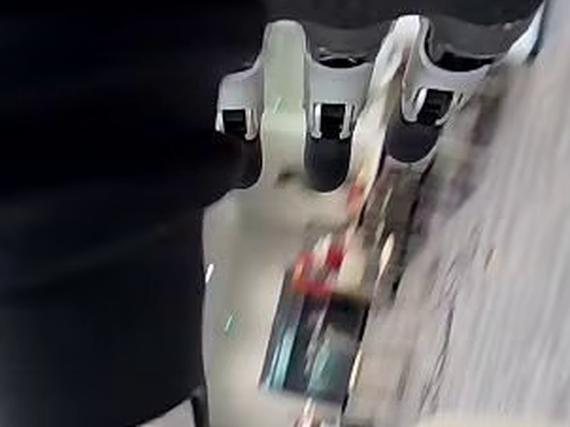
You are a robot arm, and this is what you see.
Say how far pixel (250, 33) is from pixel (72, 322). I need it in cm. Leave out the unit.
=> 3.6
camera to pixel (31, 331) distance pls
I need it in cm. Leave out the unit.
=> 6.3
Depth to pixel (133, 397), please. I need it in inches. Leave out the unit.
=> 2.8
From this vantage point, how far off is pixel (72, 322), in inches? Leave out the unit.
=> 2.5
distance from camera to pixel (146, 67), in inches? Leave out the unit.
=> 2.2
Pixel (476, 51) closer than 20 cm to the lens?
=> Yes.
